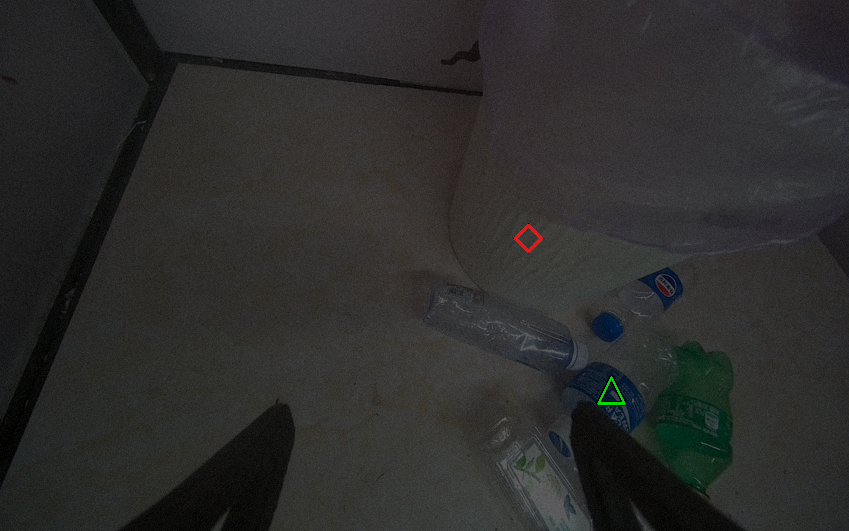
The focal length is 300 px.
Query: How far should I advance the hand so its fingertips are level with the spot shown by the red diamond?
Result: approx. 16.8 centimeters
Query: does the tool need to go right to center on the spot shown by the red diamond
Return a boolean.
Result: true
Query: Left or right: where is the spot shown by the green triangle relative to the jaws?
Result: right
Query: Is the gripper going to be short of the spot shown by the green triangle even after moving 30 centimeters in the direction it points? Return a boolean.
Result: false
